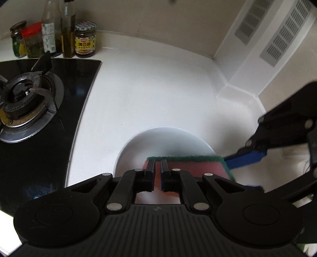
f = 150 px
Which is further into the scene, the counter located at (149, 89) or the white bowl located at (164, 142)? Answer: My answer is the counter.
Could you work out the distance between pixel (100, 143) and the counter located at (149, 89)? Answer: Just about 184 mm.
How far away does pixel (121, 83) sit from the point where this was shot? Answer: I'd say 343 mm.
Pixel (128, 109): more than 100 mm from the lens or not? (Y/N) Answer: Y
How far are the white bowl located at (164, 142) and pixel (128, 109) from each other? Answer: Looks like 124 mm.
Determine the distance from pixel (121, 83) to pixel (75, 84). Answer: Roughly 116 mm.
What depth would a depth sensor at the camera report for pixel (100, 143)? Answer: Around 248 mm.
